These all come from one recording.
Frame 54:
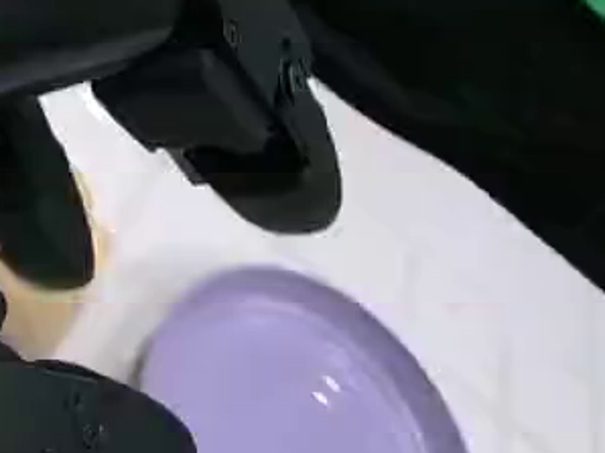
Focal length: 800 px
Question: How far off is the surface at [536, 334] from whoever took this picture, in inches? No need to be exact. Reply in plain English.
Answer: Roughly 24 inches.

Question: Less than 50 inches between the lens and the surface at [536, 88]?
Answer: yes

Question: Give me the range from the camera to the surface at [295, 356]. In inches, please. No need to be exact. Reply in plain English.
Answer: Approximately 16 inches.

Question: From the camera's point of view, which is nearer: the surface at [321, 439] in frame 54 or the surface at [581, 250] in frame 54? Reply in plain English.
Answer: The surface at [321, 439] in frame 54, by the look of it.

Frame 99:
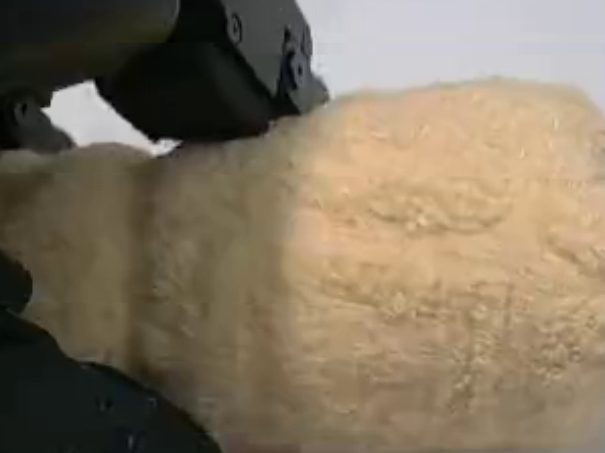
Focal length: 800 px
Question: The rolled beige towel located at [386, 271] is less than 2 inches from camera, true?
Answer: no

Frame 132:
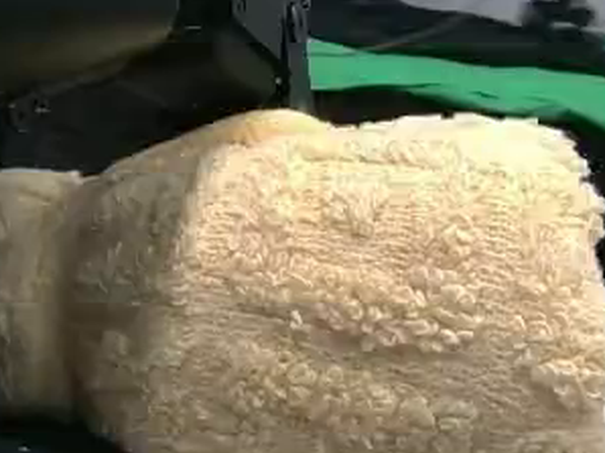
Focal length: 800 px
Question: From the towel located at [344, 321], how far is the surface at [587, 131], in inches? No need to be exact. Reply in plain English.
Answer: roughly 29 inches

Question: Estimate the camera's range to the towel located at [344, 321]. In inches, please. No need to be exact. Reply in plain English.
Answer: Somewhere near 4 inches.

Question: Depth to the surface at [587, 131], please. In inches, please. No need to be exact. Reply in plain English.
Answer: 31 inches, roughly.

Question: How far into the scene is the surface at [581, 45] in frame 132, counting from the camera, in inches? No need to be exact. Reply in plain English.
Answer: Depth: 45 inches.

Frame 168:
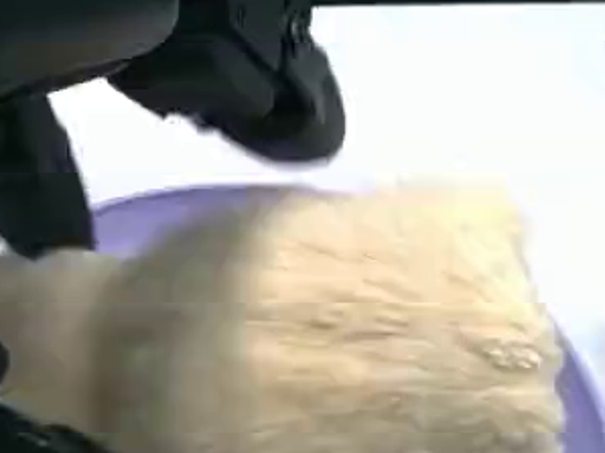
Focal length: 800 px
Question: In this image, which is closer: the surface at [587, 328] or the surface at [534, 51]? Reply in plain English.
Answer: The surface at [587, 328] is in front.

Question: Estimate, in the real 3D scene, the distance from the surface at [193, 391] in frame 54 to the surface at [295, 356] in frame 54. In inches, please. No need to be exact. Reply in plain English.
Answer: It's about 3 inches.

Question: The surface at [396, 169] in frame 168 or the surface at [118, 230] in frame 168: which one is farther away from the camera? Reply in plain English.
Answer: The surface at [396, 169] in frame 168, by depth.

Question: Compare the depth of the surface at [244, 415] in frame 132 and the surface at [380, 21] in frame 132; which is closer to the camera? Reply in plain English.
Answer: It looks like the surface at [244, 415] in frame 132 is nearer.

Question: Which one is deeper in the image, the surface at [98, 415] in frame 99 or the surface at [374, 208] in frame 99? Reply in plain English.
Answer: The surface at [374, 208] in frame 99, I'd say.

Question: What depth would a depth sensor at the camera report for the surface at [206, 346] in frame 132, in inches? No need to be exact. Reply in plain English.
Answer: Somewhere near 4 inches.

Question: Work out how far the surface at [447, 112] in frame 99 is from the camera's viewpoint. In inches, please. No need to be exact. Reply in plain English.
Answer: Approximately 5 inches.

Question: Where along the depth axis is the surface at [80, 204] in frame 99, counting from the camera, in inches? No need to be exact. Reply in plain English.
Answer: The depth is 5 inches.

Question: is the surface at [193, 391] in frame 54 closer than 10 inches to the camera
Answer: no

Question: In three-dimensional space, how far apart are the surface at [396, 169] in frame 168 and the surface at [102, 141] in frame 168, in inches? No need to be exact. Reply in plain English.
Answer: The distance is about 6 inches.

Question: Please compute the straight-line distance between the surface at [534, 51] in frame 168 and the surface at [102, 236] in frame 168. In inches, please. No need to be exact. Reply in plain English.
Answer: Estimated: 12 inches.

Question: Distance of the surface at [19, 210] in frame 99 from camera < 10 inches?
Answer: yes

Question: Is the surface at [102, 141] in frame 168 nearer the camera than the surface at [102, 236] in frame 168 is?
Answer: no

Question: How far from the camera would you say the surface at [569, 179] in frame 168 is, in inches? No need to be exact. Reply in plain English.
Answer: About 15 inches.

